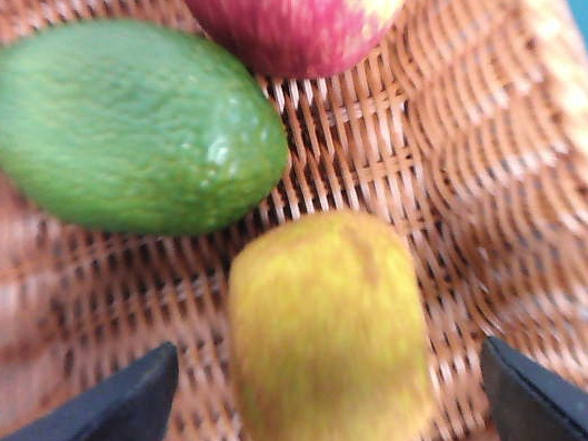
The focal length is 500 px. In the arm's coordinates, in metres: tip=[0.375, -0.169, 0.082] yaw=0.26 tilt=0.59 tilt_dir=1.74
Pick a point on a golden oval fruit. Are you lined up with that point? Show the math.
Golden oval fruit: pixel (329, 349)
Spot straight below the gripper: (336, 354)
Error right in the image ≈ -0.002 m
Error up in the image ≈ 0.001 m
Image right, in the arm's axes = (cos(yaw), sin(yaw)) = (cos(0.26), sin(0.26)) = (0.966, 0.257)
Image up, in the arm's axes = (-sin(yaw), cos(yaw)) = (-0.257, 0.966)
Move = error right × image right + error up × image up = -0.002 × (0.966, 0.257) + 0.001 × (-0.257, 0.966) = (-0.002, 0.000) m
Goal = tip + move = (0.375, -0.169) + (-0.002, 0.000) = (0.373, -0.169) m
Distance to move = √((-0.002)² + 0.000²) = 0.002 m
Lined up (within 0.02 m)? 0.002 < 0.02, so yes
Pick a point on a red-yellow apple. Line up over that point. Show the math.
Red-yellow apple: pixel (291, 11)
Spot straight below the gripper: (336, 354)
Error right in the image ≈ -0.012 m
Error up in the image ≈ 0.085 m
Image right, in the arm's axes = (cos(yaw), sin(yaw)) = (cos(0.26), sin(0.26)) = (0.966, 0.257)
Image up, in the arm's axes = (-sin(yaw), cos(yaw)) = (-0.257, 0.966)
Move = error right × image right + error up × image up = -0.012 × (0.966, 0.257) + 0.085 × (-0.257, 0.966) = (-0.033, 0.079) m
Goal = tip + move = (0.375, -0.169) + (-0.033, 0.079) = (0.342, -0.090) m
Distance to move = √((-0.033)² + 0.079²) = 0.086 m
Lined up before moving (within 0.02 m)? 0.086 ≥ 0.02, so no
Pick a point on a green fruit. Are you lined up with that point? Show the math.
Green fruit: pixel (129, 127)
Spot straight below the gripper: (336, 354)
Error right in the image ≈ -0.050 m
Error up in the image ≈ 0.055 m
Image right, in the arm's axes = (cos(yaw), sin(yaw)) = (cos(0.26), sin(0.26)) = (0.966, 0.257)
Image up, in the arm's axes = (-sin(yaw), cos(yaw)) = (-0.257, 0.966)
Move = error right × image right + error up × image up = -0.050 × (0.966, 0.257) + 0.055 × (-0.257, 0.966) = (-0.062, 0.040) m
Goal = tip + move = (0.375, -0.169) + (-0.062, 0.040) = (0.313, -0.129) m
Distance to move = √((-0.062)² + 0.040²) = 0.074 m
Lined up (within 0.02 m)? 0.074 ≥ 0.02, so no
